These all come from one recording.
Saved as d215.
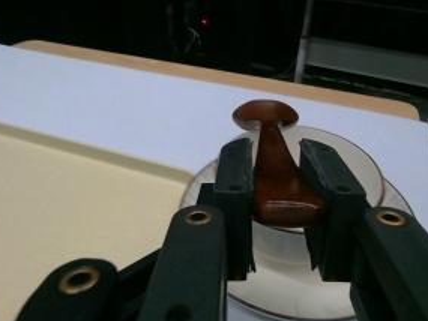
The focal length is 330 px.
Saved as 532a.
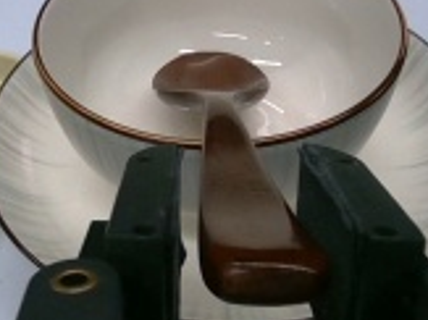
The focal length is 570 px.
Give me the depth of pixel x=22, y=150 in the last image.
8.4 in
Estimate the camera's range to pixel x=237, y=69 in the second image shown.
8.0 in
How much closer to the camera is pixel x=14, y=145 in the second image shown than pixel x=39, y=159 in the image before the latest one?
5.8 in
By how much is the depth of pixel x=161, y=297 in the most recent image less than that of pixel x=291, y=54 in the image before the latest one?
70.0 in
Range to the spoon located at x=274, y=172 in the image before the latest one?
3.8 in
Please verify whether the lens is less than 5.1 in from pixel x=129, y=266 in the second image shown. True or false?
true
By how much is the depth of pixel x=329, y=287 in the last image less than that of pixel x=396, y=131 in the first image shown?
12.1 in
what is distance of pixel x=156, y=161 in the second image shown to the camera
4.0 in
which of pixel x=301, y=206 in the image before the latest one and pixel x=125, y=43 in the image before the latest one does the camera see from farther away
pixel x=125, y=43 in the image before the latest one
